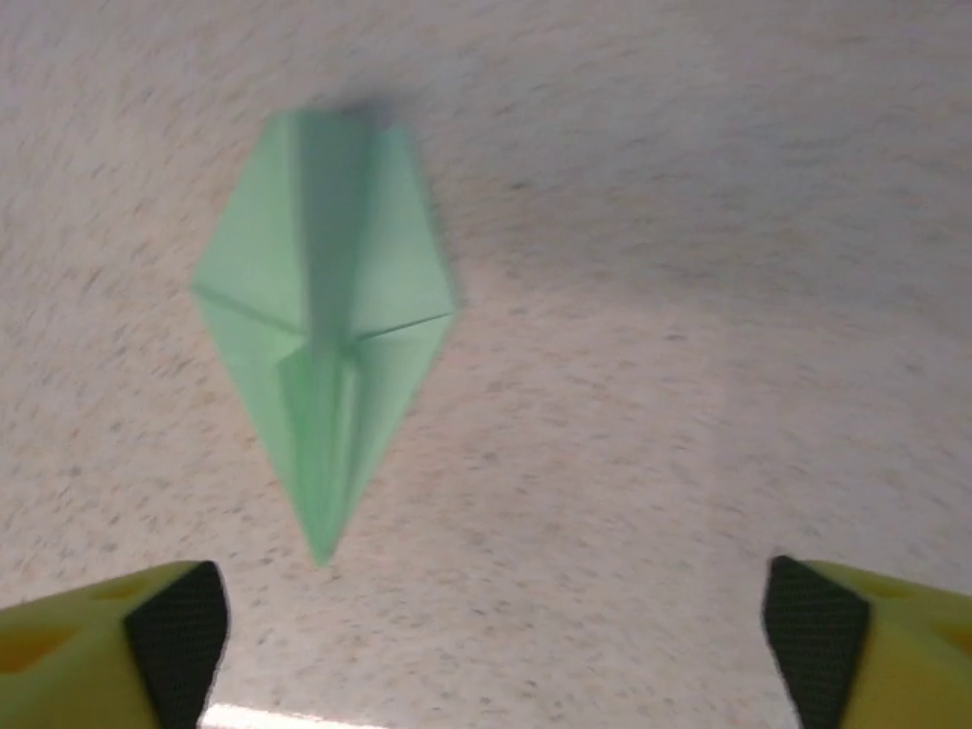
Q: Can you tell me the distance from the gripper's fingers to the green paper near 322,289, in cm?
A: Around 21.4 cm, I'd say.
